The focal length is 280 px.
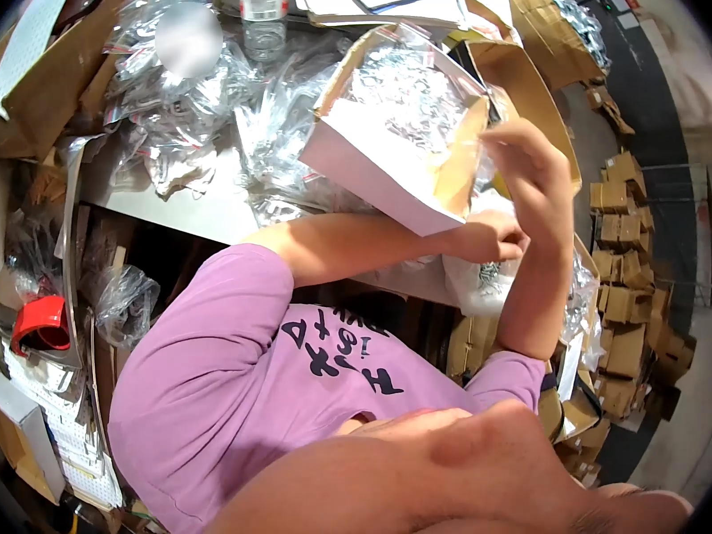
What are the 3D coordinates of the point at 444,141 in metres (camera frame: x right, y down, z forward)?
(0.113, -0.159, 0.309)

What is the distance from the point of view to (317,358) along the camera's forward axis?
10.43 inches

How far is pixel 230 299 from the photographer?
0.20 m

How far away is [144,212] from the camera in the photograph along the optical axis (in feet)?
0.96

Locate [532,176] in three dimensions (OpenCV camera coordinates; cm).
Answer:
(14.6, -7.4, 18.3)

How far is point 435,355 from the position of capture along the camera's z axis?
0.75m

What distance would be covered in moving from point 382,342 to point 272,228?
7.71 inches

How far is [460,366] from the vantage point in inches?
25.07

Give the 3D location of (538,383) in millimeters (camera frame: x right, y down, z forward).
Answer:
(234, 150, 271)

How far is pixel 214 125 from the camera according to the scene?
288 millimetres

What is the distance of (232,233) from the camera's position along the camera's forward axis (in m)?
0.34

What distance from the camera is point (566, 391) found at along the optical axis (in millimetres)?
546

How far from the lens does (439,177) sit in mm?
298

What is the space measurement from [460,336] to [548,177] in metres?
0.55
